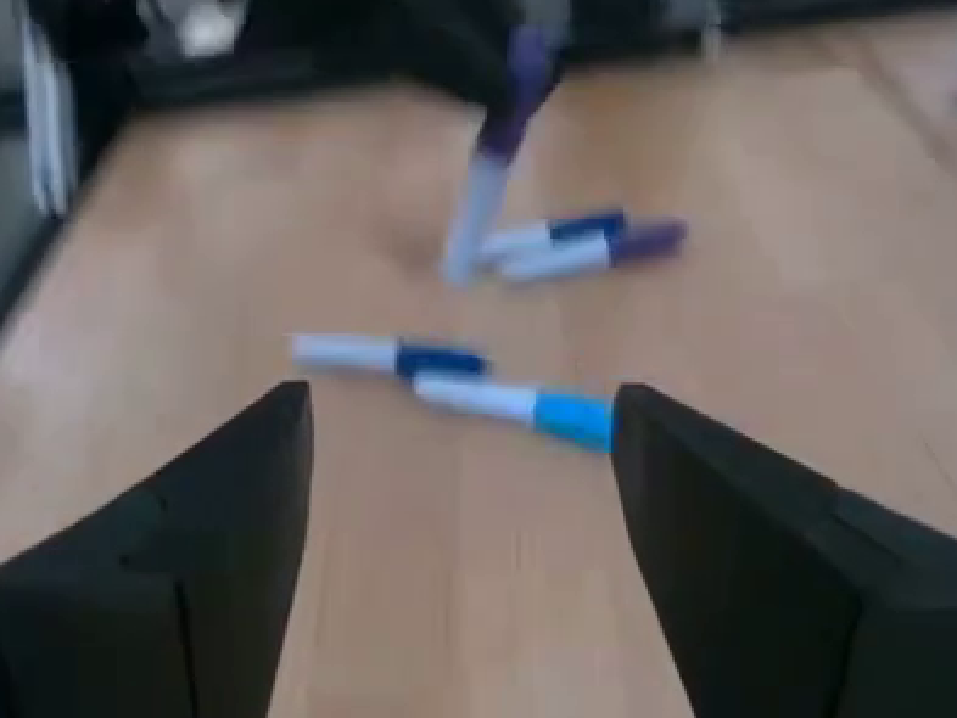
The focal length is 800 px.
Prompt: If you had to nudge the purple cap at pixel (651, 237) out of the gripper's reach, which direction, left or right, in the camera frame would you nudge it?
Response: right

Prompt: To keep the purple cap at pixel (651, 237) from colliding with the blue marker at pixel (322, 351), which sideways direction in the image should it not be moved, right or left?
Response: left

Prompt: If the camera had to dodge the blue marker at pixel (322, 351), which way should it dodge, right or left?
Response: right

